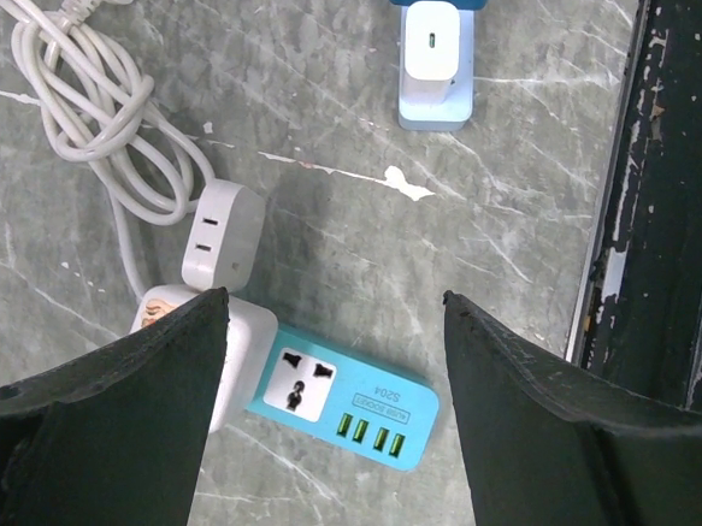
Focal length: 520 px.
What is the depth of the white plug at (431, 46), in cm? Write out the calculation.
True size ~ 5.3 cm
Edges: (430, 104), (432, 1)
Apparent size = sqrt((432 - 430)**2 + (104 - 1)**2) = 103 px
Distance from the camera = focal length * true size / apparent size = 520 * 5.3 / 103 = 26.8 cm
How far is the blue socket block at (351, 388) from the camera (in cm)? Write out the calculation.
True size ~ 5.1 cm
Edges: (330, 442), (364, 358)
Apparent size = sqrt((364 - 330)**2 + (442 - 358)**2) = 91 px
Distance from the camera = focal length * true size / apparent size = 520 * 5.1 / 91 = 29.1 cm
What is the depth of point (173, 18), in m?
0.347
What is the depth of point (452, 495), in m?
0.316
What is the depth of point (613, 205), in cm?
32.8
